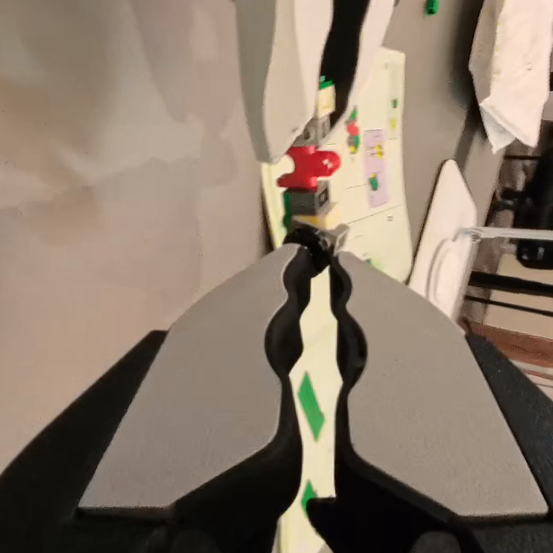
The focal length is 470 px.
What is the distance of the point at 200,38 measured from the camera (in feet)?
0.69

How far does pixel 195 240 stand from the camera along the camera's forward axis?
230 mm

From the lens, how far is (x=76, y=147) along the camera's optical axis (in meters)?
0.18

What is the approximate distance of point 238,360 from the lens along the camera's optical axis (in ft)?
0.29

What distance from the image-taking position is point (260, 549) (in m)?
0.32

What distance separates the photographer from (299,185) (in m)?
0.16

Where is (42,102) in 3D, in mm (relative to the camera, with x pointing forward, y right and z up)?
(166, -76, 58)

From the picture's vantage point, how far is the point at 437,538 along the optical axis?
0.188 feet

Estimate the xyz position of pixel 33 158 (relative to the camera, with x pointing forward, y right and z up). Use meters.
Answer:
(0.167, -0.080, 0.039)

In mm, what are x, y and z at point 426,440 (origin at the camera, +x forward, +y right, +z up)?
(70, 24, -25)

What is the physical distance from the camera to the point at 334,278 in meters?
0.12

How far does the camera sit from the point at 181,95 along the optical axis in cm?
21.0
